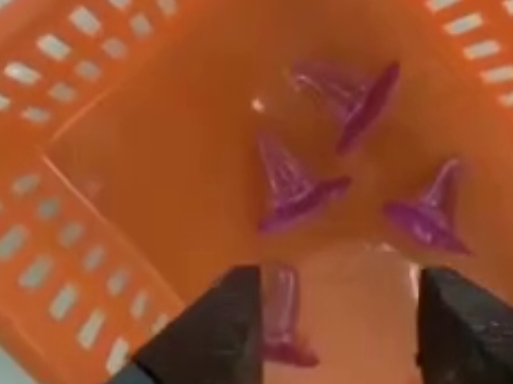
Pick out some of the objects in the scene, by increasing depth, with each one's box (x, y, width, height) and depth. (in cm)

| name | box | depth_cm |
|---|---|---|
| purple plastic cone | [290, 63, 110, 92] | 17.1 |
| purple plastic cone | [259, 132, 92, 102] | 17.2 |
| purple plastic cone | [385, 157, 85, 97] | 17.7 |

